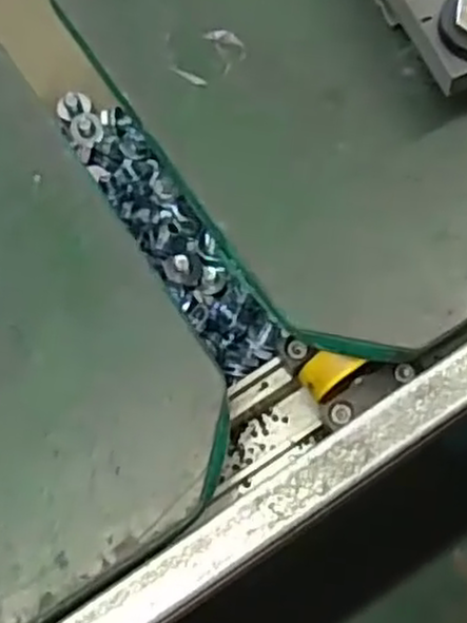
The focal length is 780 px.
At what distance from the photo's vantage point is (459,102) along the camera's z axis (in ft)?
1.215

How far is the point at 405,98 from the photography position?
0.371 metres

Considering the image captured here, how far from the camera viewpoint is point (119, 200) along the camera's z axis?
433 mm

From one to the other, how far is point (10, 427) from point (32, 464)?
0.019 meters

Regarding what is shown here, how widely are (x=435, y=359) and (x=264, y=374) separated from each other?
0.087 metres

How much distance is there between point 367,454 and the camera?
0.318 meters

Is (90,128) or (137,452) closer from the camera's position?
(137,452)

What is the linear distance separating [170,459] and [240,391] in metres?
0.071

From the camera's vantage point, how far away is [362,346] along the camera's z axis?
33.5 centimetres

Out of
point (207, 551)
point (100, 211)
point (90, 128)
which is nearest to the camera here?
point (207, 551)

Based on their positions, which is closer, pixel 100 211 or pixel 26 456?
pixel 26 456

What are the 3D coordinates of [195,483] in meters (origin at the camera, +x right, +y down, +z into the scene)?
(-0.015, 0.071, 0.316)

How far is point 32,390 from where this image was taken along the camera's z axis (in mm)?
333

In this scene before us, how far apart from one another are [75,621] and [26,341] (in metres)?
0.118

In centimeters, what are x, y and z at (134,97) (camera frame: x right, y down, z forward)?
(-4.6, -9.9, 37.9)

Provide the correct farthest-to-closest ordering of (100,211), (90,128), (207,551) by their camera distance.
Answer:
1. (90,128)
2. (100,211)
3. (207,551)

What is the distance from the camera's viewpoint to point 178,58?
1.256 ft

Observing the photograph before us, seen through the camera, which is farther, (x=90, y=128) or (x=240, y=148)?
(x=90, y=128)

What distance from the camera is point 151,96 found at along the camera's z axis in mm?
378

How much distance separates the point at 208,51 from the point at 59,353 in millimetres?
160

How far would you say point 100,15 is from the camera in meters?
0.397

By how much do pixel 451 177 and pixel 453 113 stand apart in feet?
0.109

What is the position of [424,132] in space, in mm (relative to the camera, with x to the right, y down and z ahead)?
(89, -82, 367)
